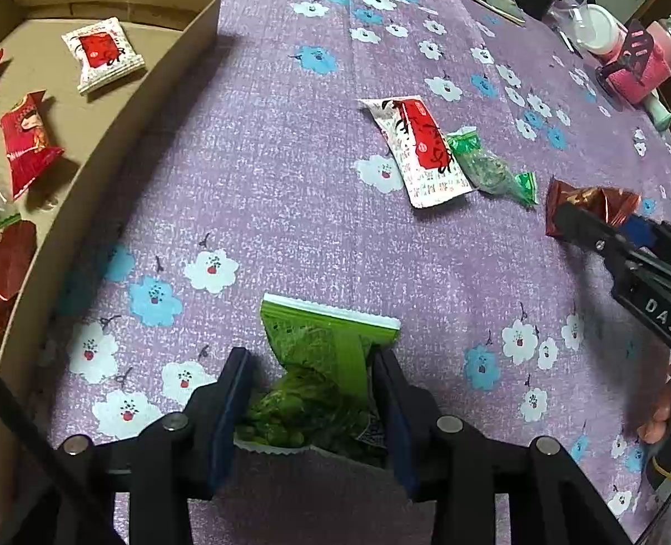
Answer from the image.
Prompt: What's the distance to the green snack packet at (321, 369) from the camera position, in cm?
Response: 11.9cm.

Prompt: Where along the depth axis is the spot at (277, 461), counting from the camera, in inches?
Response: 4.4in.

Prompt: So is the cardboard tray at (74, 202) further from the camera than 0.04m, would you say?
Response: Yes.

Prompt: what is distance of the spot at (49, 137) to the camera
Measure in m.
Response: 0.116m.

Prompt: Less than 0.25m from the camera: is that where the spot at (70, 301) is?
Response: Yes.

